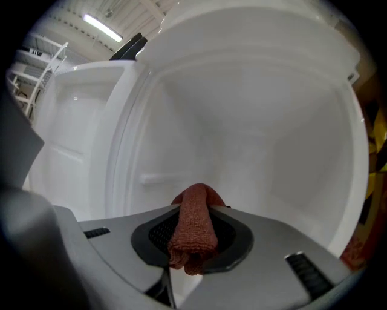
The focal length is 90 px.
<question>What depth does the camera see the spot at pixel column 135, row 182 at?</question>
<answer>Estimated at 12.1 centimeters.</answer>
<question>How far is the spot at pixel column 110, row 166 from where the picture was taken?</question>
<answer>I'd say 9.5 centimeters.</answer>
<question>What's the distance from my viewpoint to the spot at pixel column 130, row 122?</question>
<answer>It's roughly 10.2 centimeters from the lens.</answer>
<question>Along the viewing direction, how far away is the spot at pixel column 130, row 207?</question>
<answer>That's 11.7 centimeters.</answer>
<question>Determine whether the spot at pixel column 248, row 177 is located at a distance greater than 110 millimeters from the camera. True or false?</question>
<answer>True.</answer>
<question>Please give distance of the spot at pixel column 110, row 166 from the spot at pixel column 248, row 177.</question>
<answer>Looks like 25.3 centimeters.</answer>
